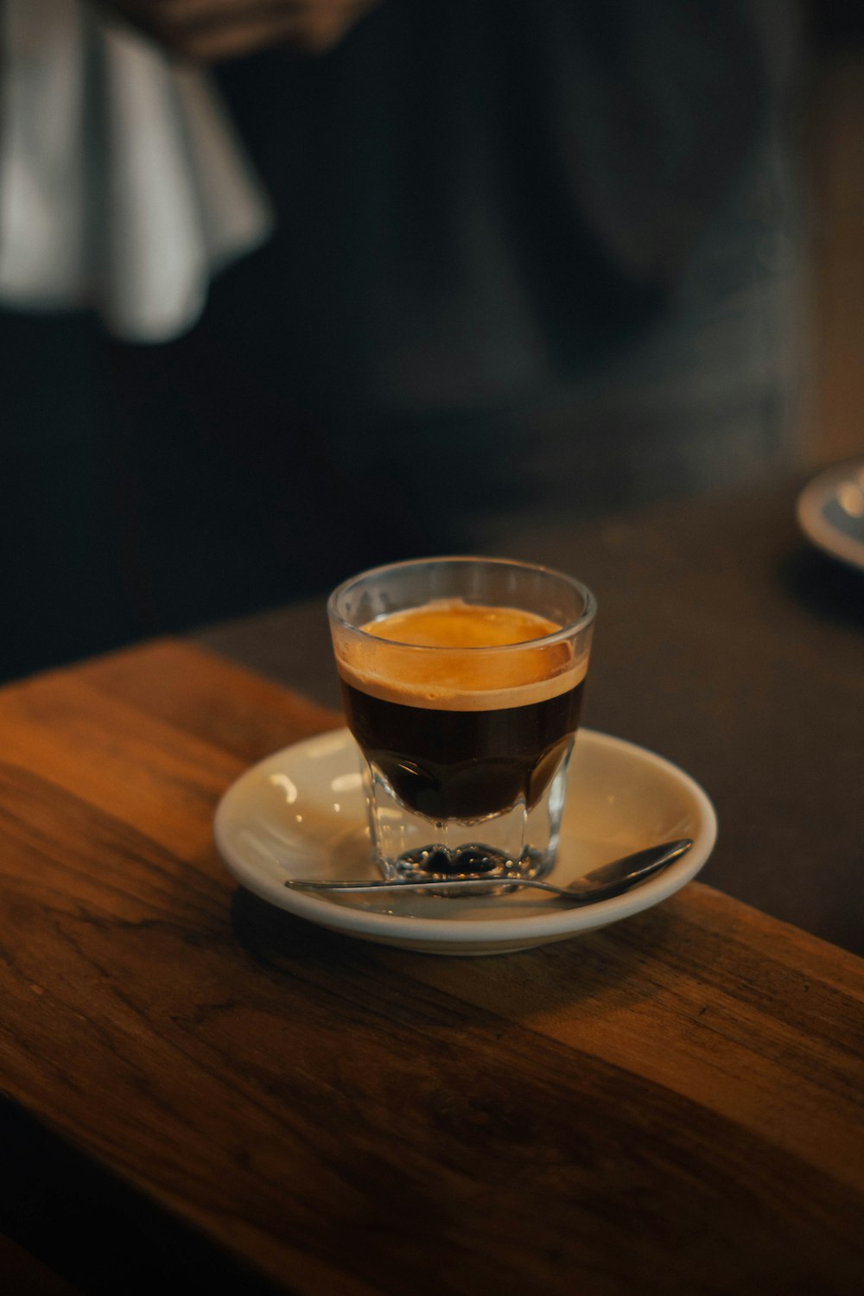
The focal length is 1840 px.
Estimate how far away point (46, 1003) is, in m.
0.47
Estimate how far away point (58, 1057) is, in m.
0.45
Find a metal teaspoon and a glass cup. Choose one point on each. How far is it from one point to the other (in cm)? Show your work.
Metal teaspoon: at (573, 892), depth ≈ 49.5 cm
Glass cup: at (462, 710), depth ≈ 50.6 cm
Offset across the image ≈ 5.7 cm
Depth offset = 50.6 − 49.5 = 1.1 cm
Straight-line distance = √(offset across the image² + depth offset²) = √(5.7² + 1.1²) = 5.8 cm
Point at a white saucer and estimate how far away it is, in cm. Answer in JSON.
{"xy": [334, 842], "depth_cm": 53.8}
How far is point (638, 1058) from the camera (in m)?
0.45
